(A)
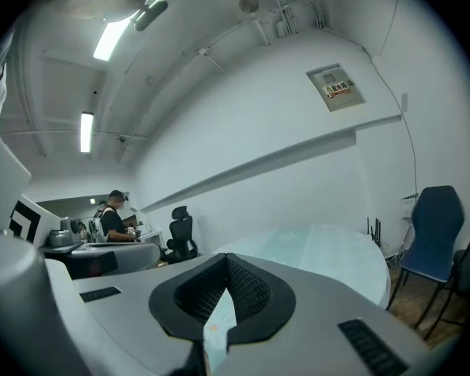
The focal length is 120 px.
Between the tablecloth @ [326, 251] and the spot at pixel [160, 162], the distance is 2.72 m.
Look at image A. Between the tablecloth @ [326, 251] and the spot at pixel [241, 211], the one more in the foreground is the tablecloth @ [326, 251].
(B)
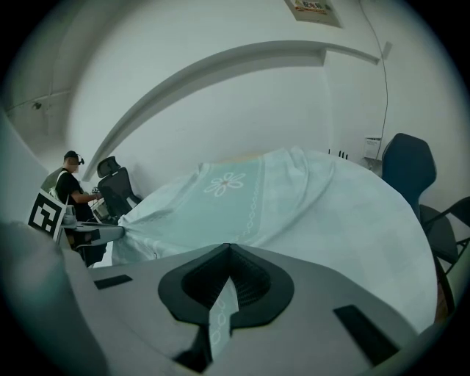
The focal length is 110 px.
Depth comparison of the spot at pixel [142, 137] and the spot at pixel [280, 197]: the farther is the spot at pixel [142, 137].
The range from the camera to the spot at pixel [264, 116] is 0.77 m.
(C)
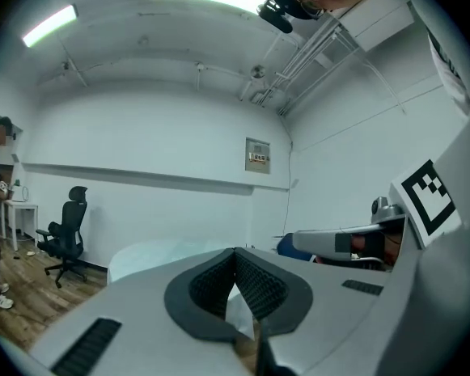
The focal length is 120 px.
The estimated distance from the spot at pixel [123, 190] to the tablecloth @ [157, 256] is 1.15 m.
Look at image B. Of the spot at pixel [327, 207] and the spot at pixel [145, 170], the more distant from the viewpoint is the spot at pixel [145, 170].
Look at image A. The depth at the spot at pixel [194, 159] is 1.68 m.
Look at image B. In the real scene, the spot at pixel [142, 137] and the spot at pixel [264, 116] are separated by 1.27 m, point to point.
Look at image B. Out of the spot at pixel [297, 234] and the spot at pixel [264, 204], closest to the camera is the spot at pixel [297, 234].
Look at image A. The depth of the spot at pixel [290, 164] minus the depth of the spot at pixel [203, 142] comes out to -0.37 m.
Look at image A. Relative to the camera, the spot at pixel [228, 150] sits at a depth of 1.40 m.
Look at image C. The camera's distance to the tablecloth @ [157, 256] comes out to 0.68 m.
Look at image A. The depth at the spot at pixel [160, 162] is 2.16 m.
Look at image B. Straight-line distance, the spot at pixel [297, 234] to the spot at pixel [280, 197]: 0.10 m.
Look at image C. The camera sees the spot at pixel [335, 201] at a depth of 1.27 m.
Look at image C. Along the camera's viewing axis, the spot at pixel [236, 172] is 1.65 m out.
